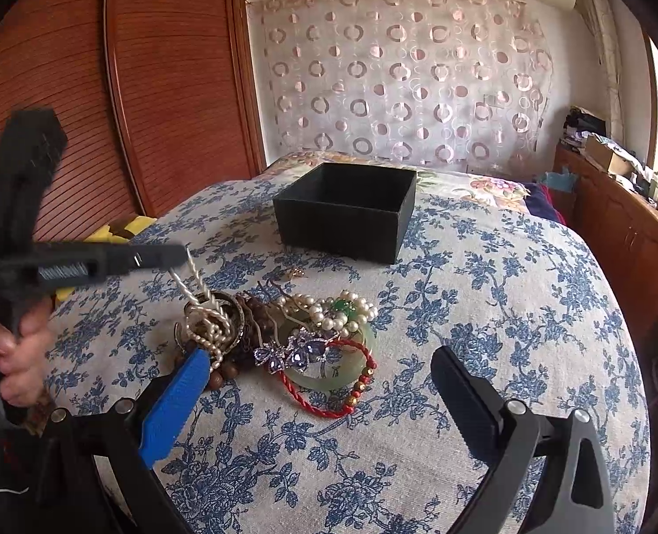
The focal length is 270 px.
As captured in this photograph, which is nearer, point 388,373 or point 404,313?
point 388,373

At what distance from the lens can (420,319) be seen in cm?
20.3

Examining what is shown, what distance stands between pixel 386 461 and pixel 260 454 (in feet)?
0.239

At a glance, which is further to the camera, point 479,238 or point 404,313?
point 479,238

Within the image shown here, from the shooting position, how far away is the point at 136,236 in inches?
14.28

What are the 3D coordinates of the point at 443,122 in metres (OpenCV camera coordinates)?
(0.863, -1.083, 1.691)

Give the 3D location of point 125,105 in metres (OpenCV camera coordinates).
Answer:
(-0.676, -0.555, 0.593)

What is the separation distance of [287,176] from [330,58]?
1276 millimetres

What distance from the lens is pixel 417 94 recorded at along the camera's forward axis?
1.628m

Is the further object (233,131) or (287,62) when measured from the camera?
(287,62)

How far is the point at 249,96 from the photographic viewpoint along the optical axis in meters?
1.197

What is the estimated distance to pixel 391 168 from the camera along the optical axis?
0.320 metres

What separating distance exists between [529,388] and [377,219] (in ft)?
0.614

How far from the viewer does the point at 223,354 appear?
17.6 cm

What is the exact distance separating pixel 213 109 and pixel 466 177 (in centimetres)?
126.4

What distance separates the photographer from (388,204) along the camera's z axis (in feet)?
1.123

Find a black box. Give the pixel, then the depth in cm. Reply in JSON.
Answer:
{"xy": [344, 214], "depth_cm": 24.4}

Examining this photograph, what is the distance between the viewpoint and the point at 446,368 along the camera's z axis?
0.300 feet
